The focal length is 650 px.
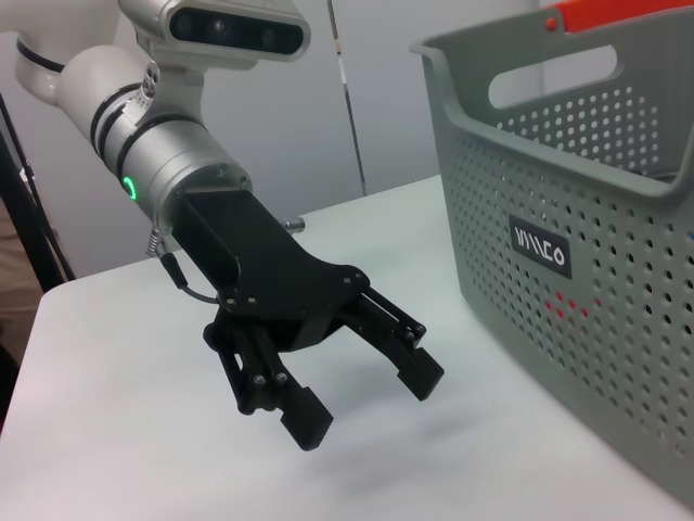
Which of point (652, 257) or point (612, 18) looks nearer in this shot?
point (652, 257)

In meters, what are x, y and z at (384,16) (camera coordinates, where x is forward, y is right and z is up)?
(0.812, 0.037, 0.303)

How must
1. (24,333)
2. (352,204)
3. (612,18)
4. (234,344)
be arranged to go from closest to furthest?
(234,344) < (612,18) < (352,204) < (24,333)

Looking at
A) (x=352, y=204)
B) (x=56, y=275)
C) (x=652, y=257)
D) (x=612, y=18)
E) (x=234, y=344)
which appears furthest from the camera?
(x=56, y=275)

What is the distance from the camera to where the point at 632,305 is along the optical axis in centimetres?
28.8

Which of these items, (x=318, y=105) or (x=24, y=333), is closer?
(x=318, y=105)

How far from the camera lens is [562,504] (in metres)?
0.324

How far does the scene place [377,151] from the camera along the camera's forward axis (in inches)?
34.48

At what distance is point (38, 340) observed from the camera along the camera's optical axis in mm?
599

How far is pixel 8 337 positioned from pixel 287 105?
842mm

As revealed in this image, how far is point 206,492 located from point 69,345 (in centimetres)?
26.2

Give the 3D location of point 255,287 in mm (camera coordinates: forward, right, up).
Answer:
(316, -48, -11)

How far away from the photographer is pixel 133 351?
544 millimetres

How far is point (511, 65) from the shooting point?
48.6 centimetres

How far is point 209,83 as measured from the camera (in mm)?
791

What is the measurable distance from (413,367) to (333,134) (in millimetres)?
556

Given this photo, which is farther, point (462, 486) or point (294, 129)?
point (294, 129)

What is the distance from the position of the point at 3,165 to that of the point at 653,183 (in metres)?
0.920

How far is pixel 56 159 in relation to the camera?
0.796 metres

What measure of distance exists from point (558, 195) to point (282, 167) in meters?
0.580

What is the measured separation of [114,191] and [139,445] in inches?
18.31

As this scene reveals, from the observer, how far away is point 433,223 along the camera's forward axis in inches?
25.86

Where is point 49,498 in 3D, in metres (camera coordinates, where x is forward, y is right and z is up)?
(0.402, -0.185, -0.142)
